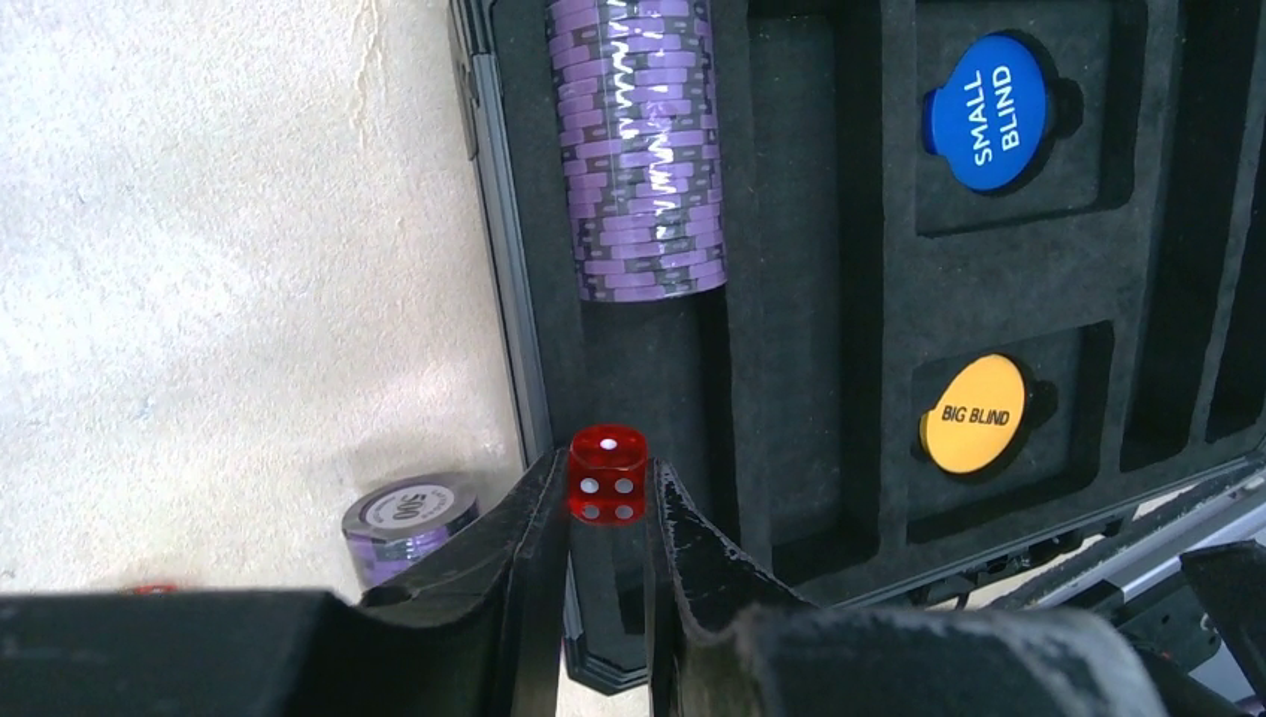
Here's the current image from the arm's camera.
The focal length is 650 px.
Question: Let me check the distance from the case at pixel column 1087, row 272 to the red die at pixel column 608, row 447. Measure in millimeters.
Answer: 185mm

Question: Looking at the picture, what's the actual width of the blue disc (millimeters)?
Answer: 46mm

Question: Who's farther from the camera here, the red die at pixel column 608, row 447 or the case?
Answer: the case

